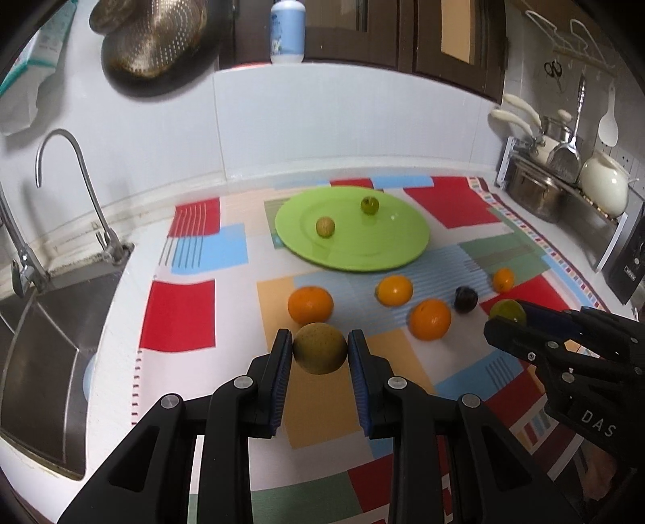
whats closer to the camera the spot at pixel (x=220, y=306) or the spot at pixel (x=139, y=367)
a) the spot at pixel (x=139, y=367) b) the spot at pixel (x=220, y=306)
a

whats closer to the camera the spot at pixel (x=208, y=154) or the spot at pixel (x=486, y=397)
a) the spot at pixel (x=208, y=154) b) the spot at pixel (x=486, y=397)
b

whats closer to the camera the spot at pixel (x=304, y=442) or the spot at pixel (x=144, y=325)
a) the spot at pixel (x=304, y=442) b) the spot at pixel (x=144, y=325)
a

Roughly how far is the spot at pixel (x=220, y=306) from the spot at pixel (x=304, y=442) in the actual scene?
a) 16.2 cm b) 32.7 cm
a

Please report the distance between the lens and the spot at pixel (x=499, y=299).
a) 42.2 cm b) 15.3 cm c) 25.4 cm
c

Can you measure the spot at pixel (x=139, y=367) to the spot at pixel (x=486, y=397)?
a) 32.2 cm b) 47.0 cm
a

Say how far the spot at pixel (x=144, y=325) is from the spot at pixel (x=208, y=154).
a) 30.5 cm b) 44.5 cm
a

